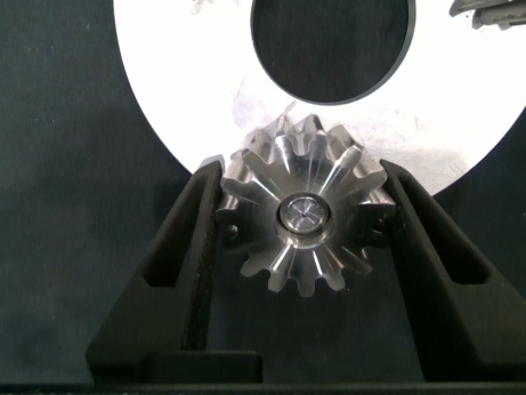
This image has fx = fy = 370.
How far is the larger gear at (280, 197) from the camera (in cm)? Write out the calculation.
Actual size ≈ 4.5 cm
Opposite edges: (225, 176), (376, 235)
Size in the image = √((376 - 225)² + (235 - 176)²) = 162 px
Distance from the camera = focal length × actual size / size in the image = 370 × 4.5 / 162 = 10.3 cm
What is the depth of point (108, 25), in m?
0.124
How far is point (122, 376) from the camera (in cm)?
6.5
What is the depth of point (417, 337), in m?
0.090
